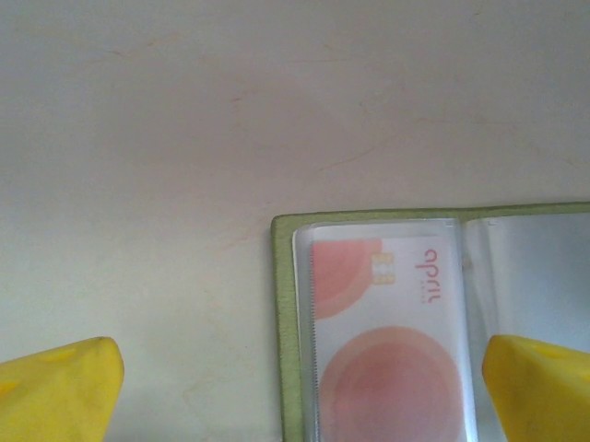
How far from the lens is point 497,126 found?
0.160 m

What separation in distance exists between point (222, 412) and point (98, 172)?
0.105 meters

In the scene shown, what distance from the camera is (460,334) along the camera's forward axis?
0.134 m

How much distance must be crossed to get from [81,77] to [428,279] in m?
0.159

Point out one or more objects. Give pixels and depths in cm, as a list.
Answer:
- card holder [284, 303]: 14.2 cm

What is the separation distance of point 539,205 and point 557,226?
0.036 ft

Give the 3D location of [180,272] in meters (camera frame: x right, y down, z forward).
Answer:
(-0.045, 0.020, 0.140)

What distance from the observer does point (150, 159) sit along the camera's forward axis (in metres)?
0.144

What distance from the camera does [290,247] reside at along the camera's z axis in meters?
0.144

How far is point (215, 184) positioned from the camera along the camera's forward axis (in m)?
0.145

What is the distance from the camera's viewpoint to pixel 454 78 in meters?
0.160

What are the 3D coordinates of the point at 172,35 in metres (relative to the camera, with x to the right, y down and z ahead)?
(-0.051, -0.077, 0.150)

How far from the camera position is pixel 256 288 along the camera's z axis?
0.467 ft

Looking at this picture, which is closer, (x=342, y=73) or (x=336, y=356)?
(x=336, y=356)

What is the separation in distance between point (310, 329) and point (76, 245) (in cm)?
9.5

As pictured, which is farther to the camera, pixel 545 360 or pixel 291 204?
pixel 291 204

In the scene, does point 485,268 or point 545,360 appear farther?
point 485,268

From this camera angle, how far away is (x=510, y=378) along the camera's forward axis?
8.3 centimetres
